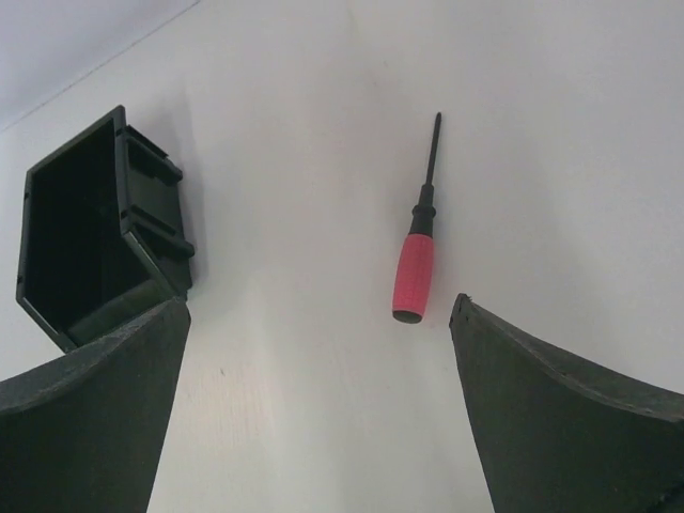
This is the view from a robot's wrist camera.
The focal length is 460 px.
### Suppose two grippers wait at opposite side edges of the image. Which one, left or right, has the shorter reach to the bin located at (155, 203)?
left

### In an upside-down mirrored copy of this picture, flipped only top to bottom, which half holds the part of the bin located at (155, 203): left or right?
left

